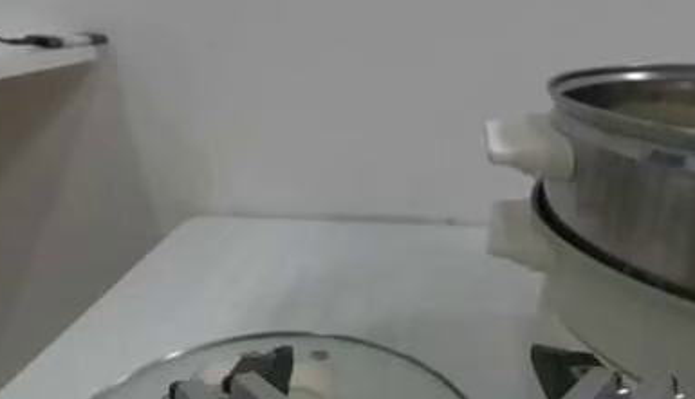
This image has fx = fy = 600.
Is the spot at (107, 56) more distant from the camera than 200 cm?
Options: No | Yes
No

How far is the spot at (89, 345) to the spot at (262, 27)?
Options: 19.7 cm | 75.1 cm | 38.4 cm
38.4 cm

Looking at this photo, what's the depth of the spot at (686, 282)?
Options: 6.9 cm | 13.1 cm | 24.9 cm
24.9 cm

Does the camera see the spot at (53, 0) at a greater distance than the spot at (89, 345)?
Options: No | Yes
Yes

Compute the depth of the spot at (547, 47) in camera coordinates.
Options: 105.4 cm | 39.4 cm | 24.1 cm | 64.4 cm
64.4 cm

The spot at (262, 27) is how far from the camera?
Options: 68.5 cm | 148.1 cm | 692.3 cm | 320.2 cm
68.5 cm

